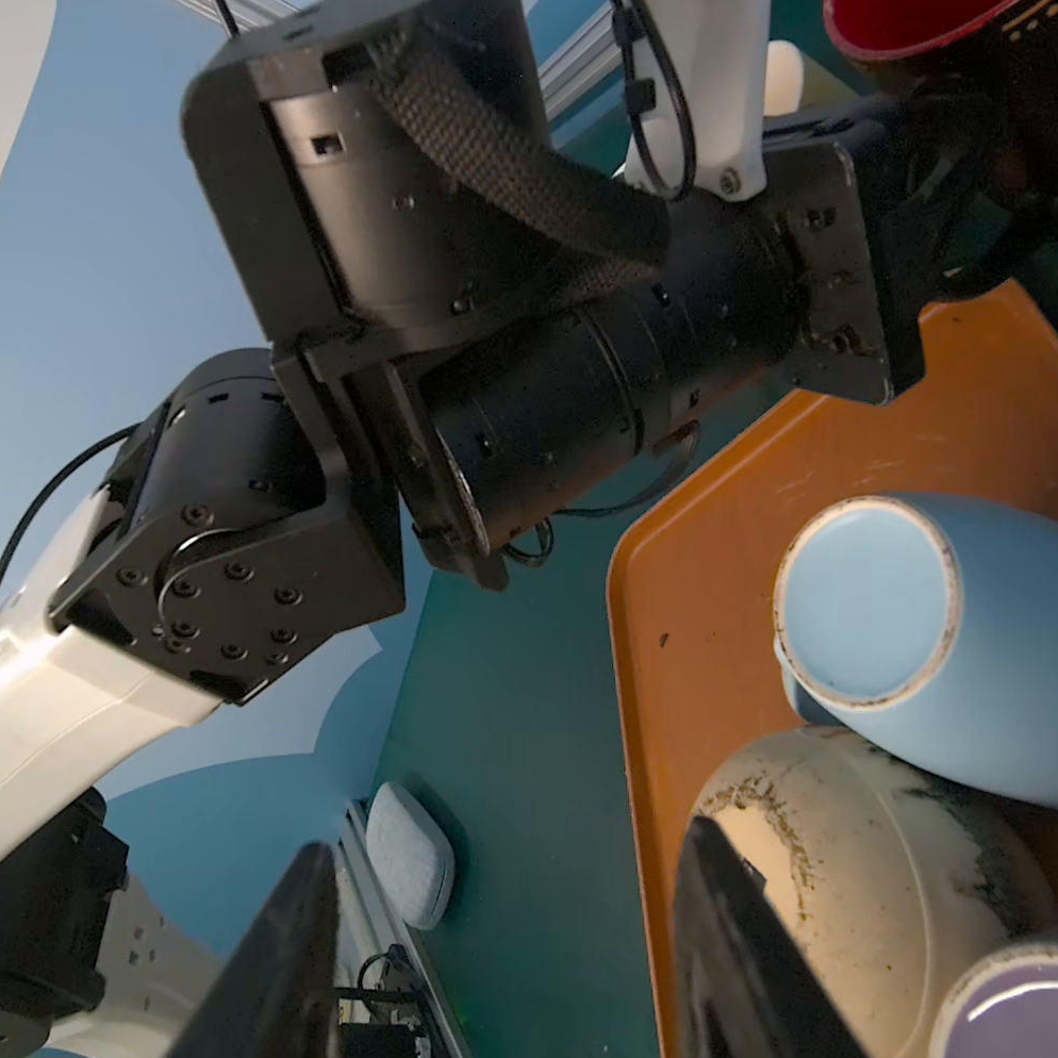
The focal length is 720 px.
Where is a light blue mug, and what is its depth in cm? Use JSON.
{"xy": [998, 644], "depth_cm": 17.6}
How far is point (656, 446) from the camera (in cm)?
18.8
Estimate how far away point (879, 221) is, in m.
0.17
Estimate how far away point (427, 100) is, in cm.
12.5
